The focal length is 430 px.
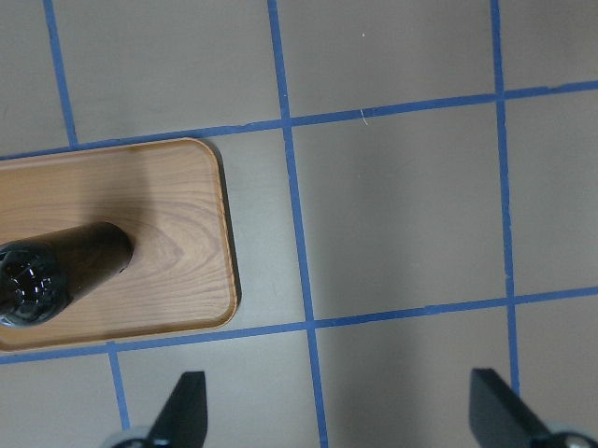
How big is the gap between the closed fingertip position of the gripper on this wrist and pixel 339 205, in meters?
0.351

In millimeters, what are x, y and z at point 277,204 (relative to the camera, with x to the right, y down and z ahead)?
(-29, -21, 501)

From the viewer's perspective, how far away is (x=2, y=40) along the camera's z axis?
0.474 metres

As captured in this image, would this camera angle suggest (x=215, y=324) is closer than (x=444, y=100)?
No

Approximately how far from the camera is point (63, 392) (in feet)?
1.742

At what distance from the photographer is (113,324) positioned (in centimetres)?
51.9

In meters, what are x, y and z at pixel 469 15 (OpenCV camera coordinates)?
(0.182, -0.228, 0.473)

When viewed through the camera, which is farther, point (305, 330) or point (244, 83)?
point (305, 330)

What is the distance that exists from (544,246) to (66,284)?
0.505 metres

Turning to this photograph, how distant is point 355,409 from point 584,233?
346 mm

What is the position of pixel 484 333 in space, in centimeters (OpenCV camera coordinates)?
(22.0, 13.4, 52.3)

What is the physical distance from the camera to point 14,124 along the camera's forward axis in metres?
0.487

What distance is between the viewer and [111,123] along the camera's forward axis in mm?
487

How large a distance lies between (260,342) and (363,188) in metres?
0.222

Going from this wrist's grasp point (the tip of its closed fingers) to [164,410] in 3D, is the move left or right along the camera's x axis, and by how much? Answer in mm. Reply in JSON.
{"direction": "left", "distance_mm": 51}

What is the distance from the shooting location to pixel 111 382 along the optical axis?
1.737 feet

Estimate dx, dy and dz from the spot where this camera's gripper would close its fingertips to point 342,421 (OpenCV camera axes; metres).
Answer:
(0.037, 0.189, 0.378)

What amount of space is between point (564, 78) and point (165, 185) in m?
0.467

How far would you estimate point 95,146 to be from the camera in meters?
0.491

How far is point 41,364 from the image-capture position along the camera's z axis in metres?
0.526

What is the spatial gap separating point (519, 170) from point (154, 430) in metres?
0.494

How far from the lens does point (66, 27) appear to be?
1.551 feet

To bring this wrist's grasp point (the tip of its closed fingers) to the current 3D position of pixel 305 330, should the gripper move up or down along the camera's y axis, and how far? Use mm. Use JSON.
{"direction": "down", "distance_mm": 72}

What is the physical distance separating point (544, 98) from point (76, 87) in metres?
0.525

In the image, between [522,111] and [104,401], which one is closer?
[522,111]
